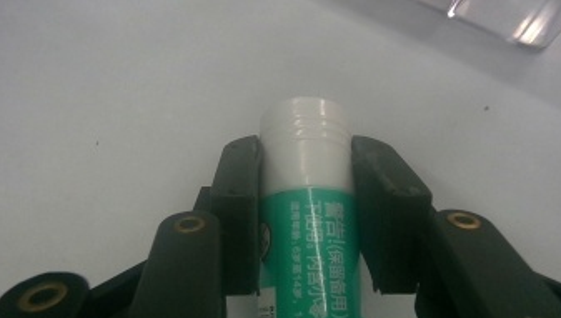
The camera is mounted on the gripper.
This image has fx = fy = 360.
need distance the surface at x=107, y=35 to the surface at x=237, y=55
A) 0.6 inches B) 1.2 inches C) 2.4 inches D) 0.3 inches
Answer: C
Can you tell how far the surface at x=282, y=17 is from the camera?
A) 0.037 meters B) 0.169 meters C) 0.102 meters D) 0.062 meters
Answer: B
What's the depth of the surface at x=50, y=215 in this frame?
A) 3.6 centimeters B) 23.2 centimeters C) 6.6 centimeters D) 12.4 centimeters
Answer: D
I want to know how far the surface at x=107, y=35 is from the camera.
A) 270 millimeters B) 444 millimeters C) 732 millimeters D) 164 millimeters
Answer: D
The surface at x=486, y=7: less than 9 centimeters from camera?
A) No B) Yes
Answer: A
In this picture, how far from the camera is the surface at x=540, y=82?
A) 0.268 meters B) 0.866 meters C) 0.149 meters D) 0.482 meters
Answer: C
